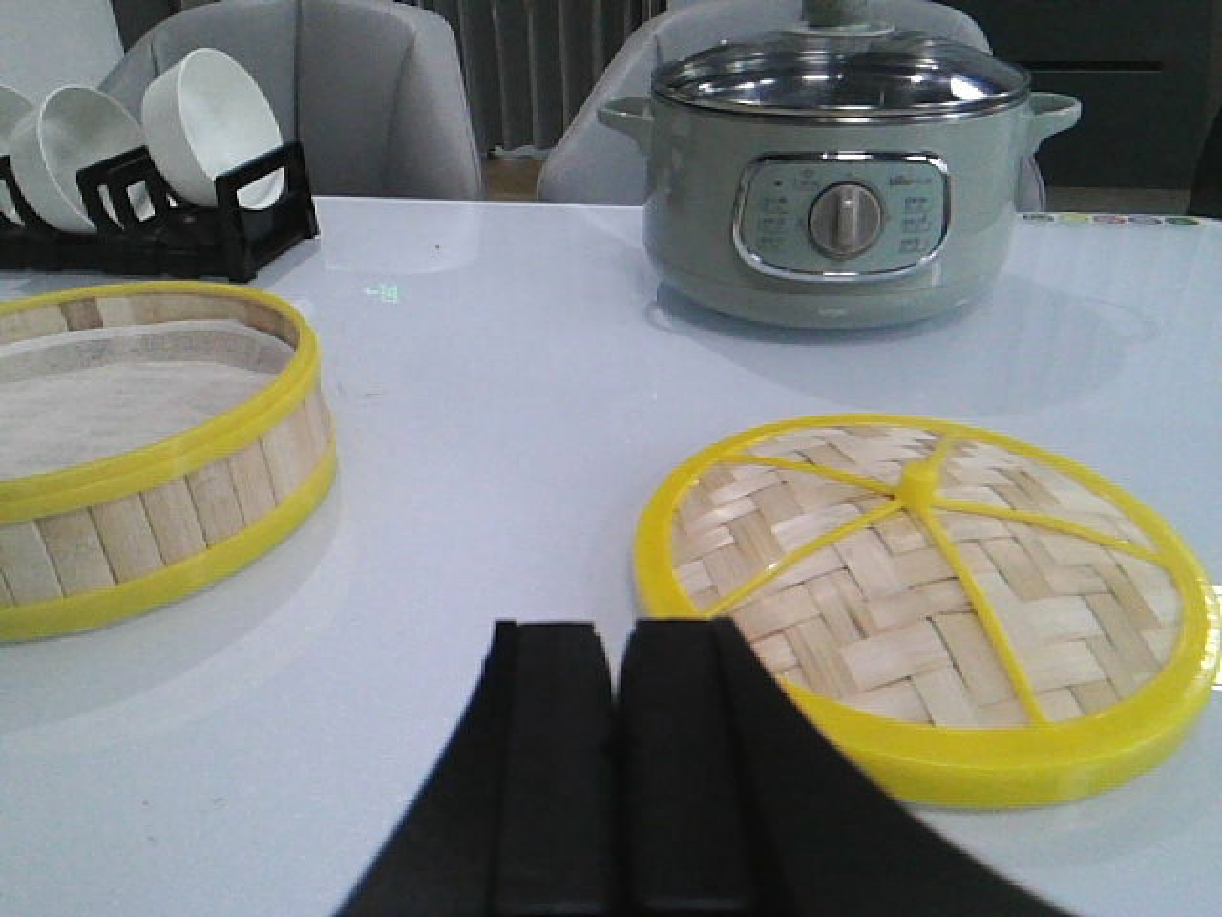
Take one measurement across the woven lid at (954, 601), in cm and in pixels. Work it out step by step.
True span ~ 21.3 cm
Edge pixels: (732, 439), (1163, 754)
Apparent span = sqrt((1163 - 732)**2 + (754 - 439)**2) = 534 px
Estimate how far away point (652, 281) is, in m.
0.695
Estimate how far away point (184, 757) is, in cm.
31.8
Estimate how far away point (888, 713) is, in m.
0.295
